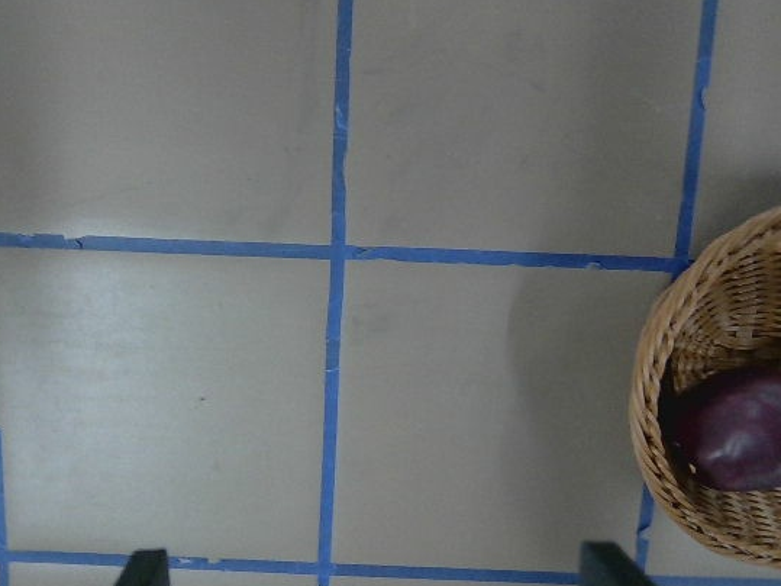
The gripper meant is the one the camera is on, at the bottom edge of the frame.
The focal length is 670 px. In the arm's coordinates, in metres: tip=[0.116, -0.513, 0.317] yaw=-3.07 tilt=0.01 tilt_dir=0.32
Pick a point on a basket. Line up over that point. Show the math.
Basket: pixel (715, 321)
Where the gripper would land: (344, 348)
Offset right in the picture ≈ 0.251 m
Offset up in the picture ≈ 0.014 m
Picture right, in the arm's axes = (cos(yaw), sin(yaw)) = (cos(-3.07), sin(-3.07)) = (-0.997, -0.072)
Picture up, in the arm's axes = (-sin(yaw), cos(yaw)) = (0.072, -0.997)
Move = offset right × picture right + offset up × picture up = 0.251 × (-0.997, -0.072) + 0.014 × (0.072, -0.997) = (-0.249, -0.032) m
Goal = tip + move = (0.116, -0.513) + (-0.249, -0.032) = (-0.133, -0.545) m
Length of the move = √((-0.249)² + (-0.032)²) = 0.251 m
Lined up already (within 0.02 m)? 0.251 ≥ 0.02, so no
